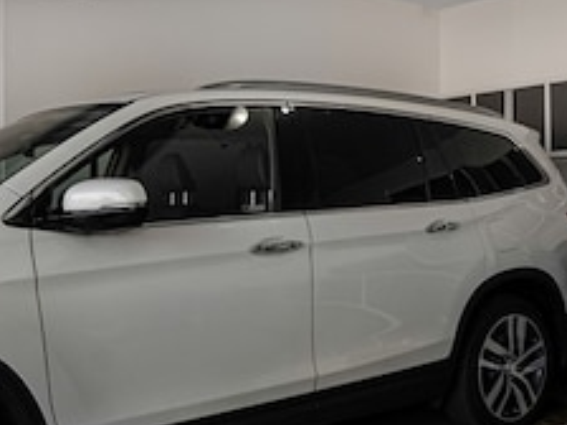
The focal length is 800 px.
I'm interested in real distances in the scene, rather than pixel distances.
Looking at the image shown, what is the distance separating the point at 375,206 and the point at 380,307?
1.43 ft

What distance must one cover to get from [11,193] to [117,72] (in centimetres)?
269

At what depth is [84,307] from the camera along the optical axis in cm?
277

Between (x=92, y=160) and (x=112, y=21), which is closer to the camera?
(x=92, y=160)

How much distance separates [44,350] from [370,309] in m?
1.26

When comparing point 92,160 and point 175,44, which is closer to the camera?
point 92,160

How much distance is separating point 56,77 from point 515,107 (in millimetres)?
3167

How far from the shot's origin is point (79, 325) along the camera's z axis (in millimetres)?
2764

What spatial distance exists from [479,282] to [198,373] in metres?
1.46

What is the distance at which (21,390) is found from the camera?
8.78ft

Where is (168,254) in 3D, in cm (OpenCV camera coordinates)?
(-37, 15, 290)

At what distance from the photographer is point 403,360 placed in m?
3.47

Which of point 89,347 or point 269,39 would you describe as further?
point 269,39

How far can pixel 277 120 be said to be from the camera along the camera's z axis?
333 cm

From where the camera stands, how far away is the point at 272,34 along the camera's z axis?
19.4ft

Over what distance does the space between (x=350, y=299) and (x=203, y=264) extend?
0.66 m

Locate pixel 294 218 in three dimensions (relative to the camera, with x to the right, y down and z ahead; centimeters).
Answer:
(6, 3, 320)

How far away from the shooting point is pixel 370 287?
335 cm

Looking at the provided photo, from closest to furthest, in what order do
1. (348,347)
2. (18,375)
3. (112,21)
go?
(18,375) < (348,347) < (112,21)

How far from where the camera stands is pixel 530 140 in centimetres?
420

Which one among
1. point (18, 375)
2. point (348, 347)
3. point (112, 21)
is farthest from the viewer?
point (112, 21)

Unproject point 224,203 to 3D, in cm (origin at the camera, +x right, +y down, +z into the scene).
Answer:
(-20, -3, 309)

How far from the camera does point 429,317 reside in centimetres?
355
